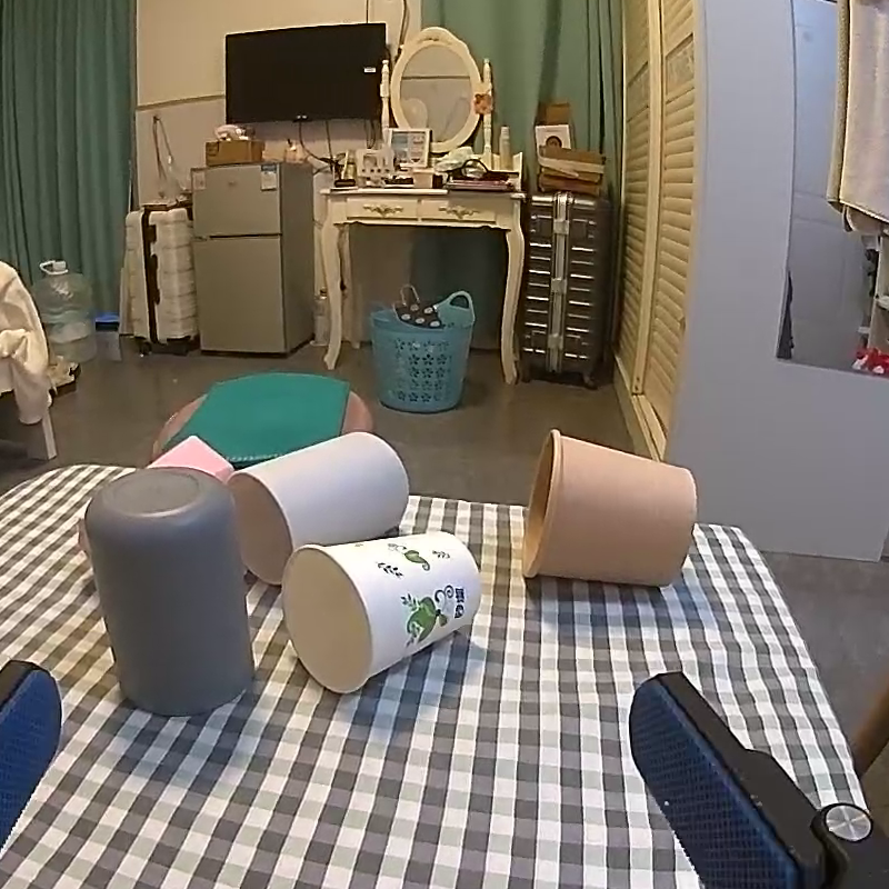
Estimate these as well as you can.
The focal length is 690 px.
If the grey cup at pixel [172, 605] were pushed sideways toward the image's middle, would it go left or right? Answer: Right.
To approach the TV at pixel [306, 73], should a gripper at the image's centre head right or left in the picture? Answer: Left.
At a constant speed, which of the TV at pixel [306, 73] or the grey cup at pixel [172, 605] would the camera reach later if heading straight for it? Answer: The TV.
